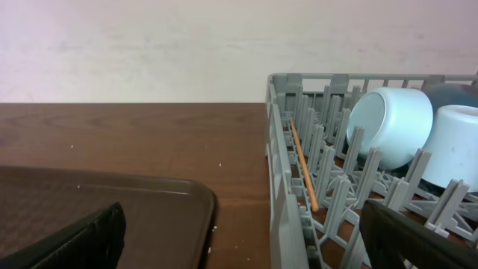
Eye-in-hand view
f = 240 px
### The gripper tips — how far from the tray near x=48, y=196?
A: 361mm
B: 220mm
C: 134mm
A

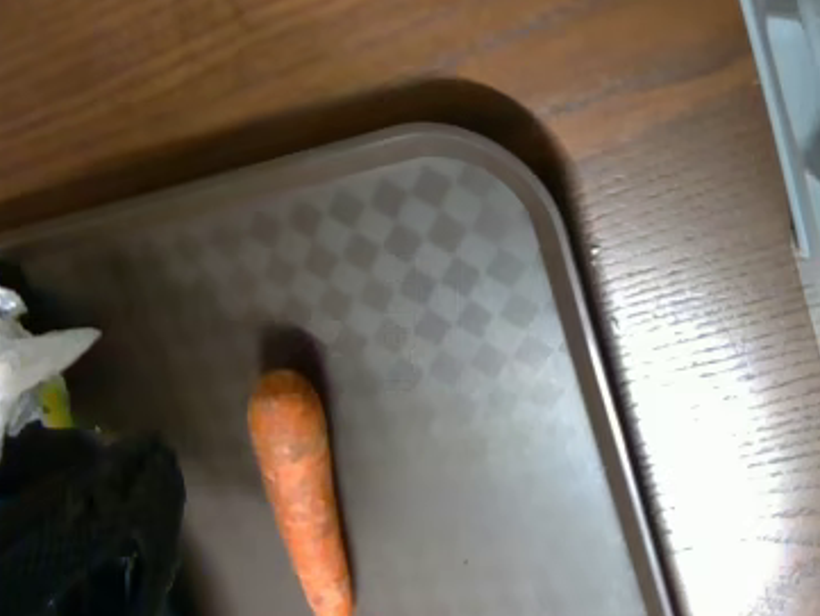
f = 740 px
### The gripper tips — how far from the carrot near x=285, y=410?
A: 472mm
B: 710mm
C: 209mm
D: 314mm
C

